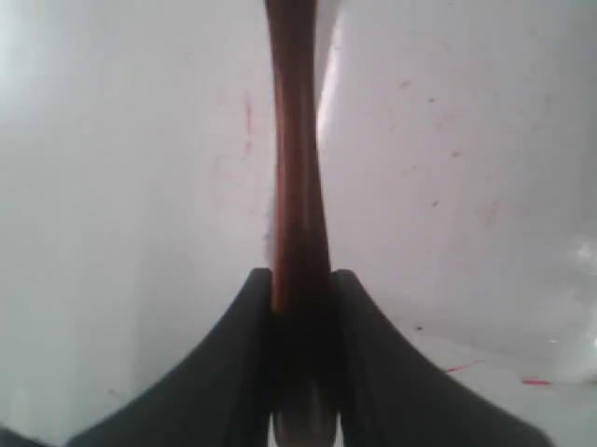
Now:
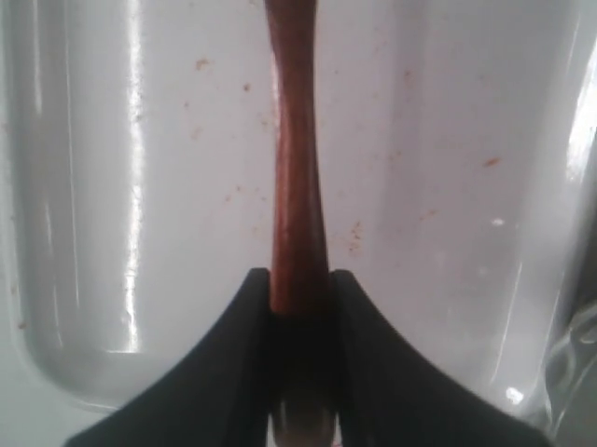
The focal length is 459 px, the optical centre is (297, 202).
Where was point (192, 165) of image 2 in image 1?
[384, 158]
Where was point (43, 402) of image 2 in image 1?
hidden
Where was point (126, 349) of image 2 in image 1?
hidden
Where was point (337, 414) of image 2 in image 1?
on the gripper
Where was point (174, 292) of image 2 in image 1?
[360, 242]
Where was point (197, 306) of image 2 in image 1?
[374, 254]
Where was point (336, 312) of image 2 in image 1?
on the gripper
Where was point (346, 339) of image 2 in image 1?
on the gripper
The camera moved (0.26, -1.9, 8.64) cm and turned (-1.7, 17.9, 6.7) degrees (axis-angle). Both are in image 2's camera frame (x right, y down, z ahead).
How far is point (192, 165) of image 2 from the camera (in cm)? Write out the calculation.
Match in image 1: (384, 158)
Lens distortion: small
With the camera's turn undone = (384, 158) rotated by (1.7, -17.9, -6.7) degrees = (233, 143)
Parallax in x = 233 - 192 = 41 px
Pixels from centre = 233 - 297 = -64 px
Depth = (focal length * move right - pixels from centre * move ahead) / parallax = (459 * 0.26 - (-64) * 8.64) / 41 = (119.34 - (-552.96)) / 41 = 672.3 / 41 = 16.4 cm
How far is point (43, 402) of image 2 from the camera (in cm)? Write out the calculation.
Match in image 1: hidden, so can't triangulate
Estimated depth: about 19.0 cm
